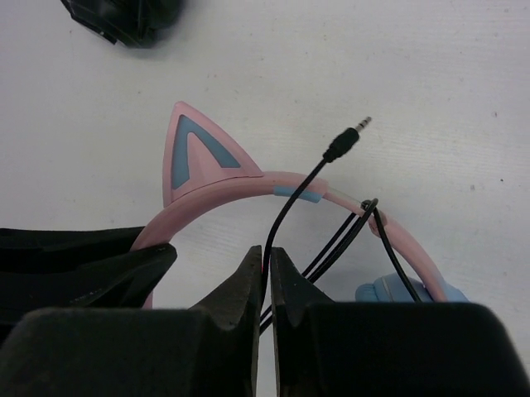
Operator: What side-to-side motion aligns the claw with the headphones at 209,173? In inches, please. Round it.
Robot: left 1
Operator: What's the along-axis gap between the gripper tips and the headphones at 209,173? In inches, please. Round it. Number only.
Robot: 1
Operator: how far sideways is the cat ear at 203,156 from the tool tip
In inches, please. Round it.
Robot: left 1
